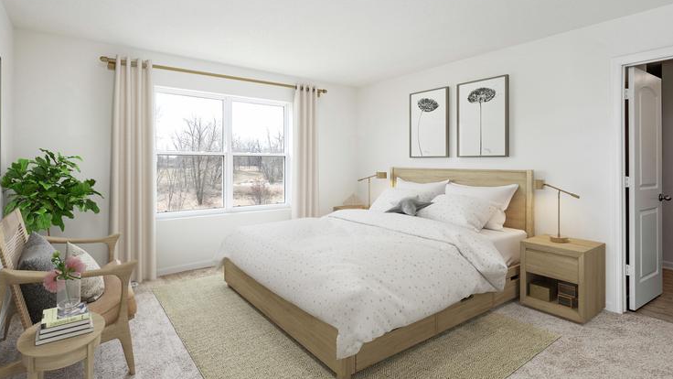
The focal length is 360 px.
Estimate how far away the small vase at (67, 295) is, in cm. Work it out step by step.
Edge pixels: (68, 279), (69, 316)
Actual size ≈ 18.9 cm
Size in the image = √((69 − 68)² + (316 − 279)²) = 37 px
Distance from the camera = focal length × actual size / size in the image = 360 × 18.9 / 37 = 183.9 cm
